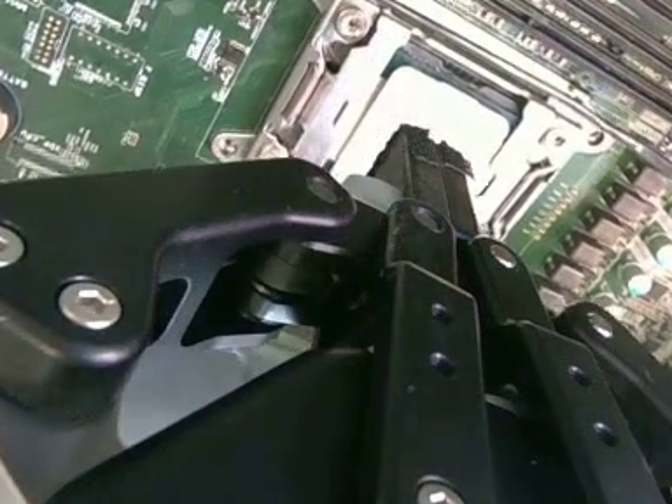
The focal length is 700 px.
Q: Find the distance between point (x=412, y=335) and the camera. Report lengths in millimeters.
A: 85 millimeters
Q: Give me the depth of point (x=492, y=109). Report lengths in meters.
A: 0.190 meters
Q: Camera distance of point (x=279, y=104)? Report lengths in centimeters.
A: 19.2 centimeters
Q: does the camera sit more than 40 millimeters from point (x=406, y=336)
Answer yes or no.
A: Yes
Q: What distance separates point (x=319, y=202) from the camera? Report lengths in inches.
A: 4.2 inches
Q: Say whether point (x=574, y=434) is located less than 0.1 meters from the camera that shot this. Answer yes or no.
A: Yes
